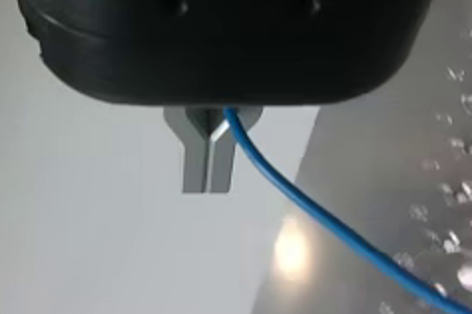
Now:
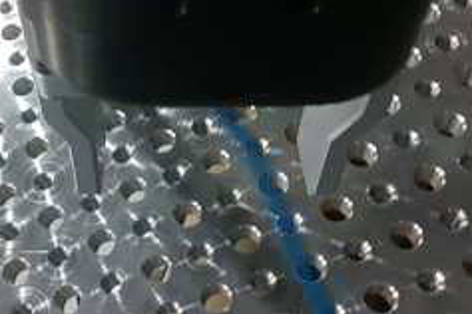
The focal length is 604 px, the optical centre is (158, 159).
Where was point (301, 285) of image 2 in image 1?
out of view
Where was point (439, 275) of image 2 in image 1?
out of view
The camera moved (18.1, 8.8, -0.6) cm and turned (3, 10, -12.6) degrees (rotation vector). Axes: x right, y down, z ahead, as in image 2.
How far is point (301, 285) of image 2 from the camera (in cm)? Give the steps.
Same point in image 1: out of view, so can't triangulate
Estimated depth ≈ 17.3 cm
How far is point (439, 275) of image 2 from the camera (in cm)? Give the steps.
Same point in image 1: out of view, so can't triangulate
Estimated depth ≈ 16.7 cm
